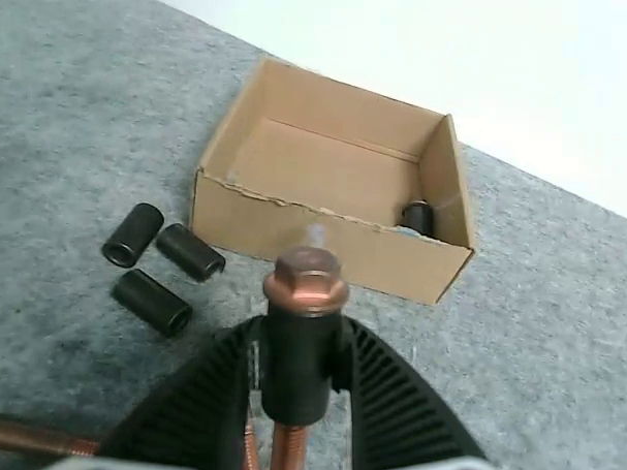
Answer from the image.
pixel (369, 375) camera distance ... 102 millimetres
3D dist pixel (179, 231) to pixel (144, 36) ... 267 millimetres
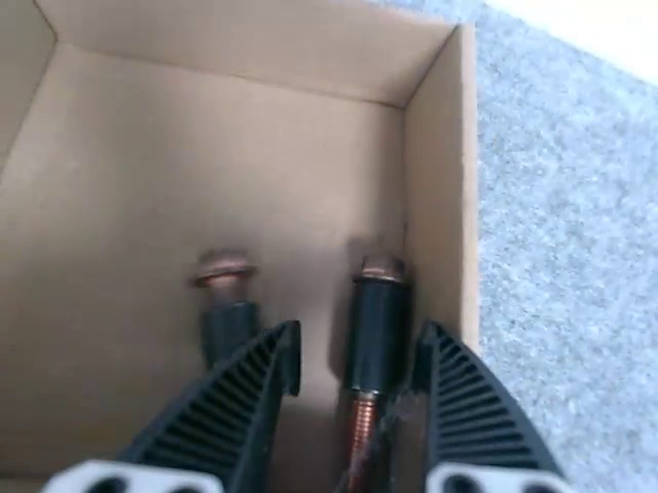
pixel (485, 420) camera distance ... 89 millimetres
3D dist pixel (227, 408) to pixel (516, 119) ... 178 millimetres
